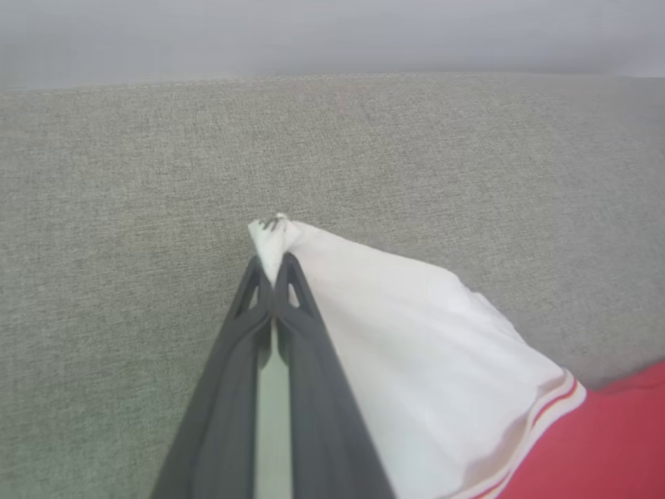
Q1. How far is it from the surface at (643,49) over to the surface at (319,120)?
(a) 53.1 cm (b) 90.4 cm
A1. a

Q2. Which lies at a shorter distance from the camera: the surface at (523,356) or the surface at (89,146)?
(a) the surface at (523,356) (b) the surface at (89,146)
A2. b

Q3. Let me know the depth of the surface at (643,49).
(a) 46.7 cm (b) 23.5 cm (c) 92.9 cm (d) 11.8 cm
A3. a

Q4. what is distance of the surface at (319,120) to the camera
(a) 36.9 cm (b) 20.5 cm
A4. b

